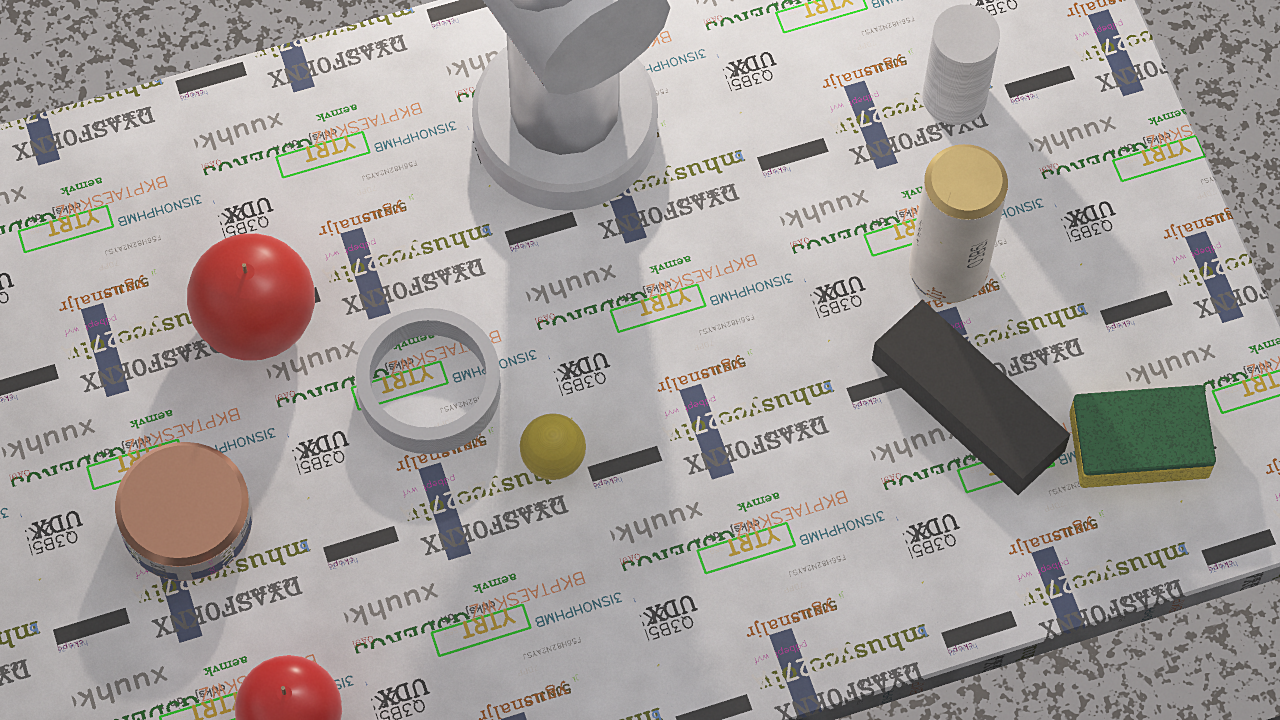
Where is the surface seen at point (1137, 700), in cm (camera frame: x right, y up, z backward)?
(43.8, -30.0, -310.9)

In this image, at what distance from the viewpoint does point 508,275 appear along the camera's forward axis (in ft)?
7.710

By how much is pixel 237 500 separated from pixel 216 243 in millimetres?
174

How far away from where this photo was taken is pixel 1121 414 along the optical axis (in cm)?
228.3

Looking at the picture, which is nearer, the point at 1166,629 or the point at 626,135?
the point at 626,135

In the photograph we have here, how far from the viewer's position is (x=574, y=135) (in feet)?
7.627

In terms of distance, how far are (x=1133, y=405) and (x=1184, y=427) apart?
3.6 centimetres

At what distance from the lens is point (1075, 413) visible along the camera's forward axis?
2.286 m

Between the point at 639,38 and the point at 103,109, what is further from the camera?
the point at 103,109

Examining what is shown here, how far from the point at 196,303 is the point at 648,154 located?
1.056ft

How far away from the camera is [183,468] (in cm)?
225.4

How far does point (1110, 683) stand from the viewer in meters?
3.115

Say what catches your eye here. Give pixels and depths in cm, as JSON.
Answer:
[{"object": "block", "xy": [970, 397], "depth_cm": 228.6}, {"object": "cylinder", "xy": [960, 64], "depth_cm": 232.2}]

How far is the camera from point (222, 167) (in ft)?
7.811

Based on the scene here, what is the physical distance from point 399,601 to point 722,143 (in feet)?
1.281

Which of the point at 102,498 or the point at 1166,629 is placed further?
the point at 1166,629

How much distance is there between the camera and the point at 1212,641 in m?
3.132

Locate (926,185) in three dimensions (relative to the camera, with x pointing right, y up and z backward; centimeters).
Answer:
(18.1, 11.0, -223.4)
